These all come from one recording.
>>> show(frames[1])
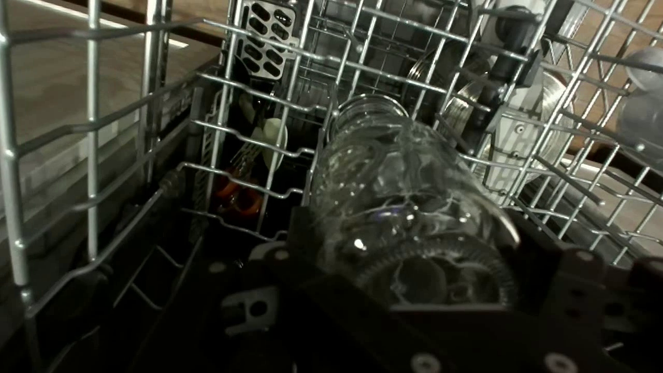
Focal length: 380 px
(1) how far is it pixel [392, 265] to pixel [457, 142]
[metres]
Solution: 0.238
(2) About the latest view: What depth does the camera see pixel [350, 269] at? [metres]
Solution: 0.121
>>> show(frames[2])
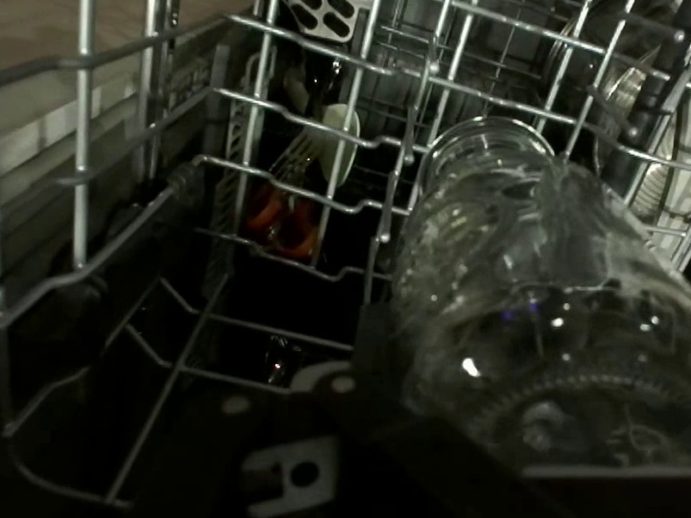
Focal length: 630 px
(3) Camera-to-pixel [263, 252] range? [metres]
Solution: 0.397
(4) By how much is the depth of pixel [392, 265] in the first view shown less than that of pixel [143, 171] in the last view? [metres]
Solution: 0.205
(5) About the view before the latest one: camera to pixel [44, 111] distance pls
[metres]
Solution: 0.331
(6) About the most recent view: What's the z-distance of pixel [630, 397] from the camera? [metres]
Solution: 0.114
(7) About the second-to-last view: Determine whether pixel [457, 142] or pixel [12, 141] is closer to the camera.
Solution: pixel [12, 141]
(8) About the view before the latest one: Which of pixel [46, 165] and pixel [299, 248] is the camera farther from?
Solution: pixel [46, 165]
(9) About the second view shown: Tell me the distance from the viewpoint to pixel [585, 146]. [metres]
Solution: 0.362
